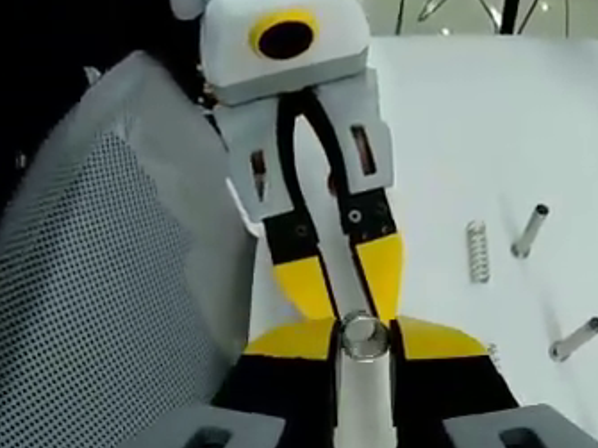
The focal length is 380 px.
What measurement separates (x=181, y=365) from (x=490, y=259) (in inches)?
9.72

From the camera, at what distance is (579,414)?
186 millimetres

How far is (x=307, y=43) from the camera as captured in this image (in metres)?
0.14

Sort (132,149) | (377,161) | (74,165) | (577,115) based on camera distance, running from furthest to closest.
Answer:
(577,115), (132,149), (74,165), (377,161)

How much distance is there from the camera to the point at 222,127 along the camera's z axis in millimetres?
175

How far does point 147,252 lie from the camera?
0.805 feet

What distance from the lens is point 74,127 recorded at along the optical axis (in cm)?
20.3

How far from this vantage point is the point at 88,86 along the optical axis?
212 millimetres

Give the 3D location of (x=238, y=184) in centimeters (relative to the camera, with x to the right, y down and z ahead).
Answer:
(-2.8, -1.8, 17.3)

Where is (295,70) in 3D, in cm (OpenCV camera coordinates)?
(-0.3, -6.5, 15.3)

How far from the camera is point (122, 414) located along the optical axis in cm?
19.1

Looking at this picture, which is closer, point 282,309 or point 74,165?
point 74,165

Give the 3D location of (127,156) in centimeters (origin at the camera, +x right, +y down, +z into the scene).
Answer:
(-11.9, -4.2, 24.0)

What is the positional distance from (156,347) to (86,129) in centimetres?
14.7

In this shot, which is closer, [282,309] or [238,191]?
[238,191]

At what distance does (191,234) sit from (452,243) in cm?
20.7

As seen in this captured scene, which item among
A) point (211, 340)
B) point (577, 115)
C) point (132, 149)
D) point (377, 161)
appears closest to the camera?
point (377, 161)

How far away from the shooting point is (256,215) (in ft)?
0.56

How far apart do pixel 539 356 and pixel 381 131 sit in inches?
7.95

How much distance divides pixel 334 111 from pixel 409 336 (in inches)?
4.33

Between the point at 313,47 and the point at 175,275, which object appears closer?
the point at 313,47

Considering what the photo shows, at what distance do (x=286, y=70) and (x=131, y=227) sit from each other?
15.4cm

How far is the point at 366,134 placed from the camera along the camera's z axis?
0.550 feet
